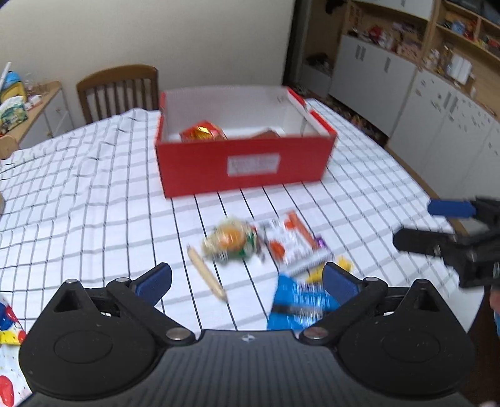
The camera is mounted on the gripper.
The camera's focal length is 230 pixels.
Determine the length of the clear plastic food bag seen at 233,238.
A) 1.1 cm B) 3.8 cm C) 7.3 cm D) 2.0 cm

C

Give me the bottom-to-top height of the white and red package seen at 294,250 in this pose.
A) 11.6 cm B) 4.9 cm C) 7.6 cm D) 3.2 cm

D

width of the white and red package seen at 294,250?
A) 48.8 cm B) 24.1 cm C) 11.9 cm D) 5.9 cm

D

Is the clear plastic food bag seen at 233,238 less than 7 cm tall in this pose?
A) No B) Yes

B

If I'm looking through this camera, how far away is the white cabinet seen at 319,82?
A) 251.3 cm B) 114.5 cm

A

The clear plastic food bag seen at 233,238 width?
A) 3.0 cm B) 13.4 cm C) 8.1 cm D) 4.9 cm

D

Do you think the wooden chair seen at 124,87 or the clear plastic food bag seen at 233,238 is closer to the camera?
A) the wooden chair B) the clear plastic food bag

B

